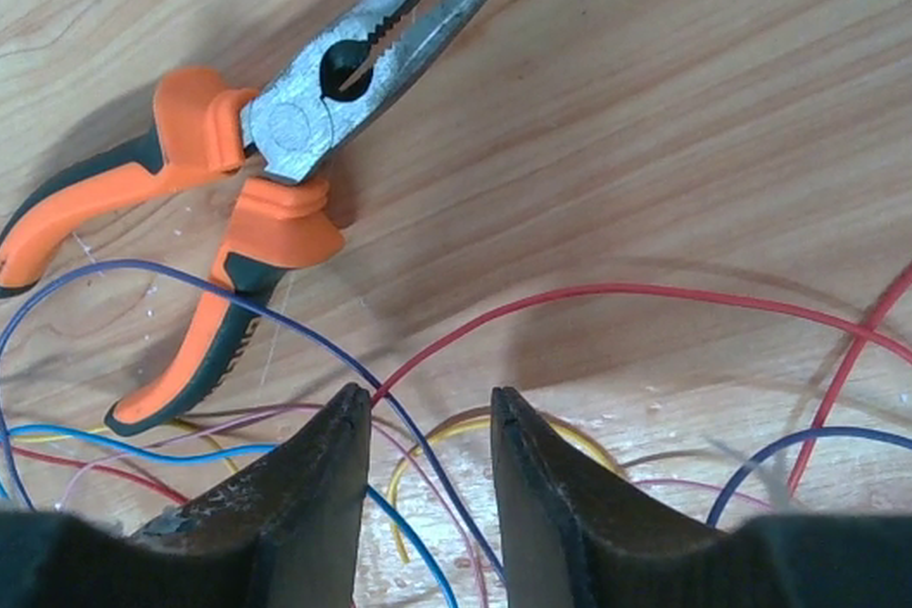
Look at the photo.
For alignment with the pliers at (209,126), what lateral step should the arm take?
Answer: Approximately 3.8 cm left.
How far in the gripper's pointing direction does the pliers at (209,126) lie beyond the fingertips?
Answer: 3.2 cm more.
